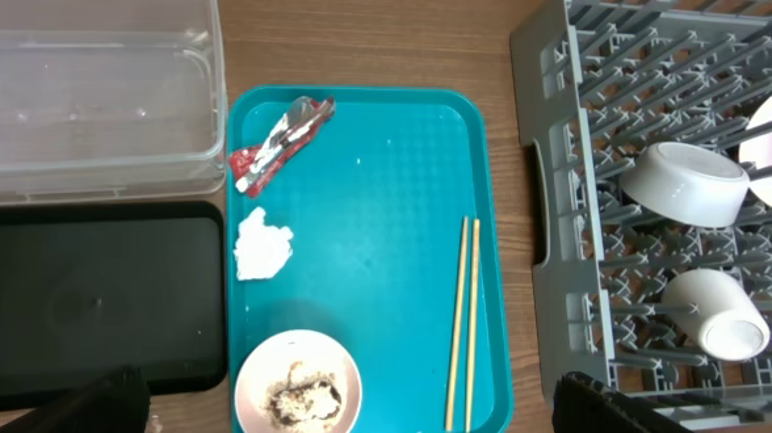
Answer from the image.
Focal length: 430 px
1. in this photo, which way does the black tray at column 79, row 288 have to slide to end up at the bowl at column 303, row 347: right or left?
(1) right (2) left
(1) right
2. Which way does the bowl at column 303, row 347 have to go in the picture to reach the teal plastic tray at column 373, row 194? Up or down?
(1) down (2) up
(2) up
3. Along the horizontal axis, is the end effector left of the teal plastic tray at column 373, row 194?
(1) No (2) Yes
(2) Yes
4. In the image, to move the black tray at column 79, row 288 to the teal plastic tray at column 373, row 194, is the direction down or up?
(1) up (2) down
(1) up
